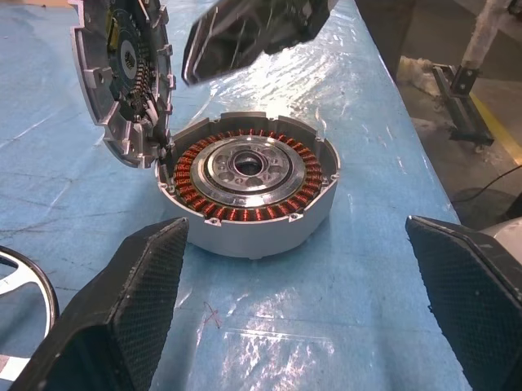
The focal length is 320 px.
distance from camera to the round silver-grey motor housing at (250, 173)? 0.168 m
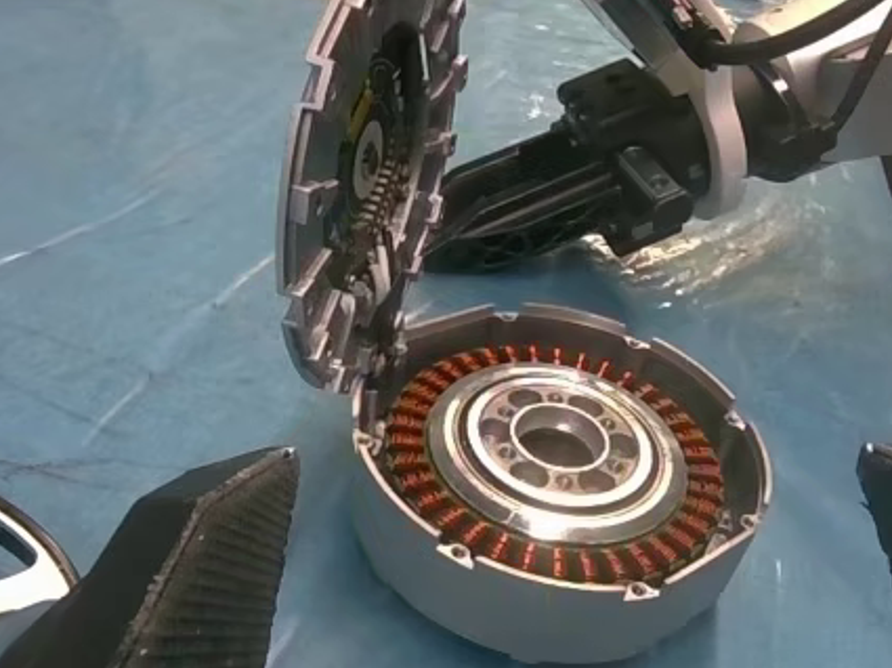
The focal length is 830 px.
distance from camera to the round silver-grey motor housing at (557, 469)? 0.178 m
